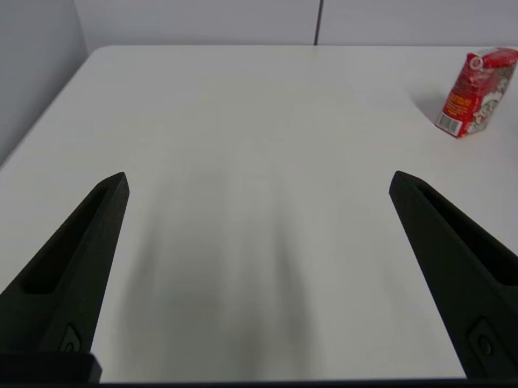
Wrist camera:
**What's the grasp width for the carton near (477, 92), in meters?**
0.054

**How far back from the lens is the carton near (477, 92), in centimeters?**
35.8

